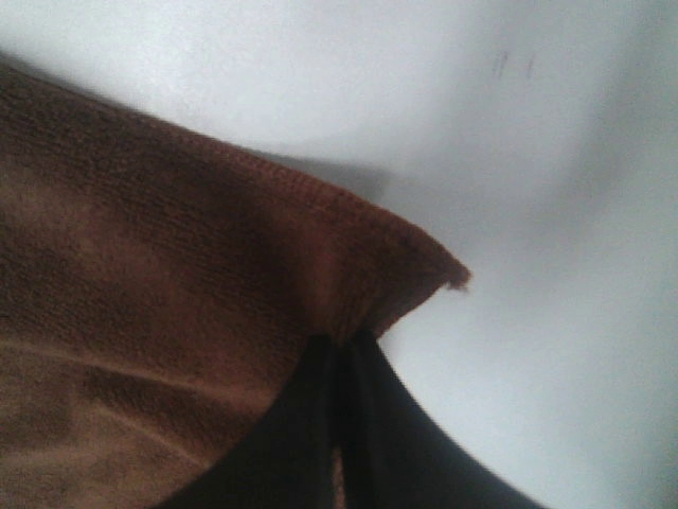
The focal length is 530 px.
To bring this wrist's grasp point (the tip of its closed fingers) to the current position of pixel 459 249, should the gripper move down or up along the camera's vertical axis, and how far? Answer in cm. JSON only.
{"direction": "up", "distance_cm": 2.8}

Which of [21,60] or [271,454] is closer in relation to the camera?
[271,454]

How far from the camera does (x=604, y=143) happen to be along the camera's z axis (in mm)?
132

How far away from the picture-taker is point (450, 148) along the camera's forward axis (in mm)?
131

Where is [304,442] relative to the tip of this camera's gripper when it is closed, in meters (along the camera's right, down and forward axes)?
(-0.005, -0.002, -0.045)

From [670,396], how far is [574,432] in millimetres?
31

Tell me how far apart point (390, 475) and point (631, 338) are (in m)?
0.120

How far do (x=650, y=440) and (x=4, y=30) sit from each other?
0.215m

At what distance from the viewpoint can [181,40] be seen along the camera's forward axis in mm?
118

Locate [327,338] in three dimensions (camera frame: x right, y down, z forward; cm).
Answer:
(-0.2, 2.2, 11.4)

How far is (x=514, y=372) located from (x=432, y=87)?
90 mm

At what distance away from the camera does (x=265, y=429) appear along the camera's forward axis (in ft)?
0.259

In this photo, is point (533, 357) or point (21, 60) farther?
point (533, 357)

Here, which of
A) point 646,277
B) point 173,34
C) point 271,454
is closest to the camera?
point 271,454

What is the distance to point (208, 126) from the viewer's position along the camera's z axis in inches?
4.96

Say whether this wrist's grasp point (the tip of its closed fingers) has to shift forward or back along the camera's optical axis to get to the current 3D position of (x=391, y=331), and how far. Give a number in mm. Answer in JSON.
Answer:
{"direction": "forward", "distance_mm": 33}

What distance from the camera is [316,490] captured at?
6.3 centimetres

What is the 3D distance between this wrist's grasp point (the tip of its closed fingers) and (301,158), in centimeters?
5.2

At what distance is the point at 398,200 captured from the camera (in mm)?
136

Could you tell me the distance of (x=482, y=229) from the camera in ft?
0.461

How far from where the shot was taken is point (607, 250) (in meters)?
0.145

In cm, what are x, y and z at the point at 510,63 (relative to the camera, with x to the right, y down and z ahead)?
(3.9, -4.0, 12.3)

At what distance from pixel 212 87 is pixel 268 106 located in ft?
0.044

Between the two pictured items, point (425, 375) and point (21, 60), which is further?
point (425, 375)

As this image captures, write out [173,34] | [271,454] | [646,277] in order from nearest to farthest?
[271,454]
[173,34]
[646,277]

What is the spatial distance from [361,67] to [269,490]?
0.091 metres

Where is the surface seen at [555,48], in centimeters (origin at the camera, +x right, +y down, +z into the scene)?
(4.9, -4.3, 12.2)
